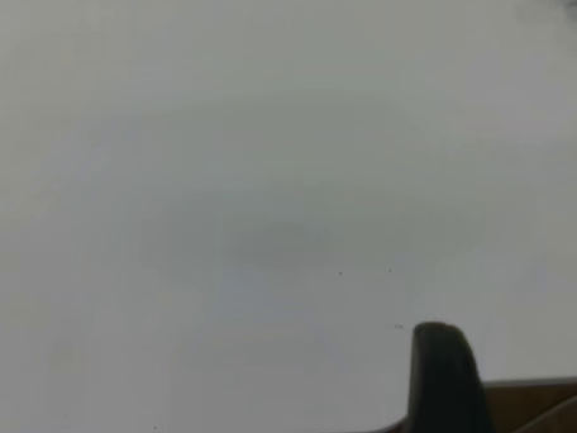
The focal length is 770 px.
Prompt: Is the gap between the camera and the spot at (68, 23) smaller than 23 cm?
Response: no

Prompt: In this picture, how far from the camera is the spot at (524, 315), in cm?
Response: It's about 47.4 cm away.

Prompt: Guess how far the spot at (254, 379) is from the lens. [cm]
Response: The depth is 46.4 cm.

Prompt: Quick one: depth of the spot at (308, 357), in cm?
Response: The spot at (308, 357) sits about 46.8 cm away.

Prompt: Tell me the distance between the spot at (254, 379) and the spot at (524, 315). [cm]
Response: approx 16.9 cm

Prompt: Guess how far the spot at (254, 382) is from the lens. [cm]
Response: The camera is 46.3 cm from the spot at (254, 382).

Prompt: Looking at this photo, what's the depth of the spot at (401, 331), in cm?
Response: About 47.2 cm from the camera.

